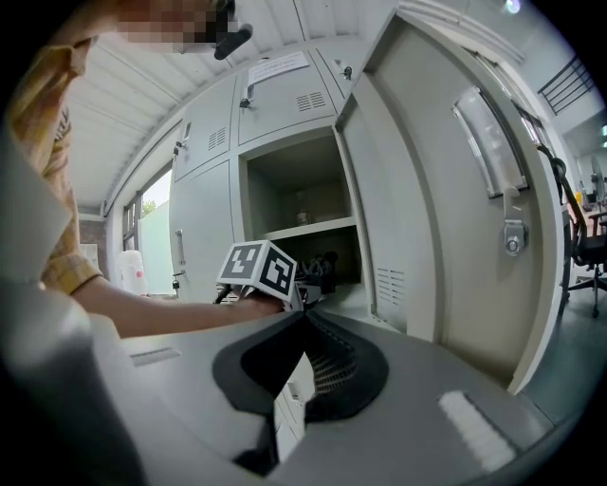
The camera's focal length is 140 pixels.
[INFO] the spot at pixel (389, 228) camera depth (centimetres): 19.5
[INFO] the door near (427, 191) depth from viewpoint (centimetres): 11.8
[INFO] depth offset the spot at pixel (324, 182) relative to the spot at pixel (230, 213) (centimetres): 30.3
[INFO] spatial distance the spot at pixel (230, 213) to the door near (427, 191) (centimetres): 36.0
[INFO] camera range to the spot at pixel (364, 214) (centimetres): 24.9
